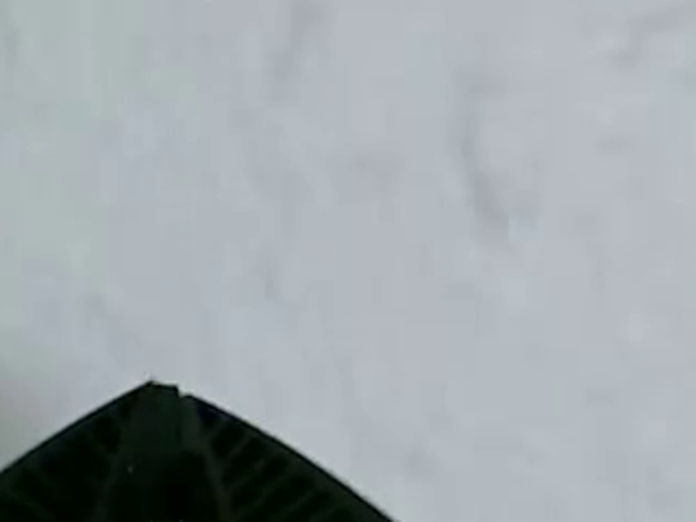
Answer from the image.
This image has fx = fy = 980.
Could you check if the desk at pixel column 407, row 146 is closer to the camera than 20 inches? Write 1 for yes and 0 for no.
1
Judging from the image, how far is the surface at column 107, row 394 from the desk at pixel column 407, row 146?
approximately 2.9 inches
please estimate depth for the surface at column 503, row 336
approximately 7.0 inches
